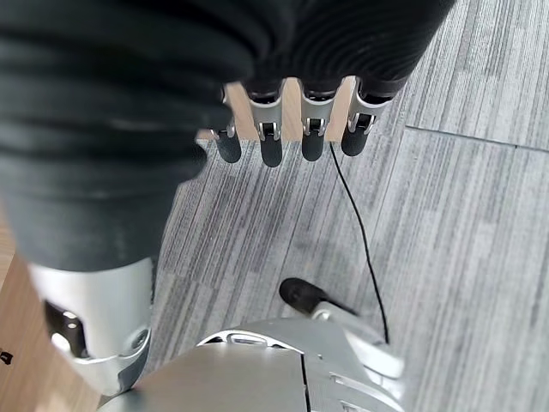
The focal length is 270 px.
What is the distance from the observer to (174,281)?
0.69m

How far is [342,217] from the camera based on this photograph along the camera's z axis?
0.62 metres

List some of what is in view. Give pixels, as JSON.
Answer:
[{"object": "carpeted floor", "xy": [480, 215]}]

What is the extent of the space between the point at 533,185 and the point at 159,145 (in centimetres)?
75.7

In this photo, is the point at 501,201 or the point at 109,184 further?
the point at 501,201

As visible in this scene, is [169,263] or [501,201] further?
[169,263]

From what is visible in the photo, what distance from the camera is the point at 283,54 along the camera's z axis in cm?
6.8

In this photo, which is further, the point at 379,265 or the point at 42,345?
the point at 42,345

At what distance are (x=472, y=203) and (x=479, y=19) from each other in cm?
44.2

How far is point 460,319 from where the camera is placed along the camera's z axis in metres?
0.54

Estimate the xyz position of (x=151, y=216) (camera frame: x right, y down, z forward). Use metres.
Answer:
(-0.025, -0.001, 0.063)

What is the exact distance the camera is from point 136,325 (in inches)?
2.97

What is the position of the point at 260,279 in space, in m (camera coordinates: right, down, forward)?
(-0.001, 0.143, 0.643)

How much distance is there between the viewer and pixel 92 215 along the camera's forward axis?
5.3 centimetres

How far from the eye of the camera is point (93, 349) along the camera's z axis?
7.0 centimetres

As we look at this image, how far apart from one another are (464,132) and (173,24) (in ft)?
2.40

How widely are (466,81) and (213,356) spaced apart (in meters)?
0.78

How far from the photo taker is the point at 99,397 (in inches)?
24.35
